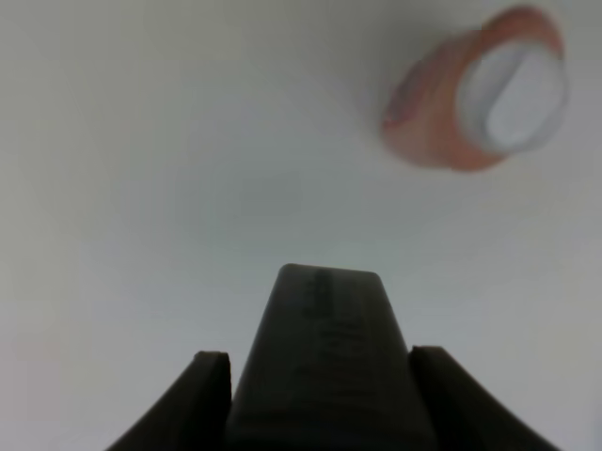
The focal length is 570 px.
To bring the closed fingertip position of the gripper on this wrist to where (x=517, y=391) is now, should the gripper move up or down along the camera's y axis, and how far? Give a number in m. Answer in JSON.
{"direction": "down", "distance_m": 0.052}

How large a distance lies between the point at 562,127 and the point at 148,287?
20.9cm

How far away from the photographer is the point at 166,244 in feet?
0.904

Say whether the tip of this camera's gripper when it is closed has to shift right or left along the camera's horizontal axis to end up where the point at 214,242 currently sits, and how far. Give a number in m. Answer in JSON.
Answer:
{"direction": "left", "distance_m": 0.047}

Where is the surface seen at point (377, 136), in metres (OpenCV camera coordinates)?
(0.033, -0.043, 0.266)

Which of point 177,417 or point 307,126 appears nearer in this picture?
point 177,417

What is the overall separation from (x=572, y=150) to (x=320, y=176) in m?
0.117

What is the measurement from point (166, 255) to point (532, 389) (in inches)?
7.64

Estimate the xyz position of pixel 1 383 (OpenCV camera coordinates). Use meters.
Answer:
(-0.152, 0.078, 0.287)

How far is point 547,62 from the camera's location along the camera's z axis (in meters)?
0.164

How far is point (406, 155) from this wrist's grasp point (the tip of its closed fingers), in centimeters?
14.9

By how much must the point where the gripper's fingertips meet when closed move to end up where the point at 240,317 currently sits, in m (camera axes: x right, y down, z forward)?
(-0.036, 0.014, 0.159)

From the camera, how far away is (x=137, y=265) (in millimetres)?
277

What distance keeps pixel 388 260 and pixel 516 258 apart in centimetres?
6.1

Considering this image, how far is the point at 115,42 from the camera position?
0.841ft

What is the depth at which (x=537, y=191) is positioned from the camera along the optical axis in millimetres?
271

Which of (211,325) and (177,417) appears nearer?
(177,417)

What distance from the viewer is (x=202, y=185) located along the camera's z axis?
0.887 ft

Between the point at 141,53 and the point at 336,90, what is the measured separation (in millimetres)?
89

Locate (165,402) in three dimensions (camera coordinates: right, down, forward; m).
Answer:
(-0.024, 0.029, 0.097)

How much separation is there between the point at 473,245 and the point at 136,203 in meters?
0.162

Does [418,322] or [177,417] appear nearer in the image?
[177,417]

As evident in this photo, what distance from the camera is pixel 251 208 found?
27.3cm

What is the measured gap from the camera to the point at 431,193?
0.890 ft

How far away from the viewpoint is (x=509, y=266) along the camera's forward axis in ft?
0.912
